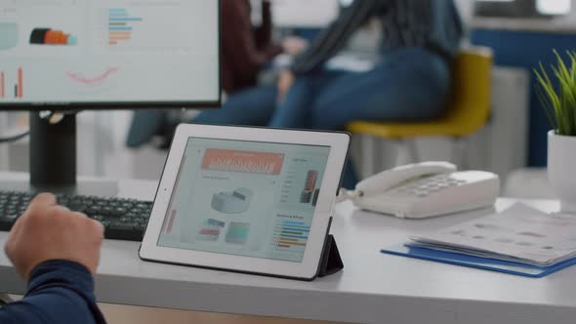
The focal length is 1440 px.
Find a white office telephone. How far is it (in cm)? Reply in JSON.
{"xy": [425, 189], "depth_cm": 212.0}
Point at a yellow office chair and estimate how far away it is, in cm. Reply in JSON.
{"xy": [457, 112], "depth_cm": 422.8}
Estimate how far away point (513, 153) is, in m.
4.733
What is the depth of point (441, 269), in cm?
177.8
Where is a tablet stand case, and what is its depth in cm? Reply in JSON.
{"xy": [330, 258], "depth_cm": 175.5}
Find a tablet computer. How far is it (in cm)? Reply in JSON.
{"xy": [247, 199], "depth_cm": 180.8}
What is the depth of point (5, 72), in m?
2.221
